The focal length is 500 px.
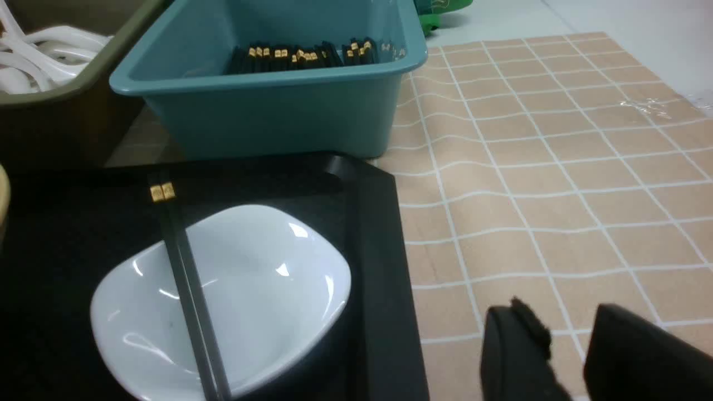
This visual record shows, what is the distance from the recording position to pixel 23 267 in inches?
13.38

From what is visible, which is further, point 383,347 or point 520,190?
point 520,190

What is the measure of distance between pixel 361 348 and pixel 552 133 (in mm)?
282

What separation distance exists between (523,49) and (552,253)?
336mm

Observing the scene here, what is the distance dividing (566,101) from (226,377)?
0.387m

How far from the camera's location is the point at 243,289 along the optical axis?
29.9 centimetres

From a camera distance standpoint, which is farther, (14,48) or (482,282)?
(14,48)

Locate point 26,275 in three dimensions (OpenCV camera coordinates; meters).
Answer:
(-0.224, 0.044, 0.333)

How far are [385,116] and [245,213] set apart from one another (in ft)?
0.451

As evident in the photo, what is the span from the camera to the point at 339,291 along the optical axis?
10.41 inches

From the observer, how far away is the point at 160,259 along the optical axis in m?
0.301

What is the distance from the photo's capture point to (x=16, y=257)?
0.347 meters

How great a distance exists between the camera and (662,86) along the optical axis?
0.488 metres

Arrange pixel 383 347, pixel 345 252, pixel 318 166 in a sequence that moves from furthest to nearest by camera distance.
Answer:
pixel 318 166 → pixel 345 252 → pixel 383 347

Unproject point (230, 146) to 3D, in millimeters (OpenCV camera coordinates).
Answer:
(-109, -51, 404)

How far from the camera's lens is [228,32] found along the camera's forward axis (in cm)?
58.3

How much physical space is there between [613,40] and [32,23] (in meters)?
0.670

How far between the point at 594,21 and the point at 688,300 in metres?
0.455

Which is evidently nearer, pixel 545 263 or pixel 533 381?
pixel 533 381

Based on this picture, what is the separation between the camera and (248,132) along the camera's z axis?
1.283ft

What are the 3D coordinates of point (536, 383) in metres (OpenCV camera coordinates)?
(0.027, 0.028, 0.082)

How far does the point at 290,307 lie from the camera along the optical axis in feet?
0.926

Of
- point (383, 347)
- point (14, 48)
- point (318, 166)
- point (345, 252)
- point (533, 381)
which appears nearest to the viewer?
point (533, 381)
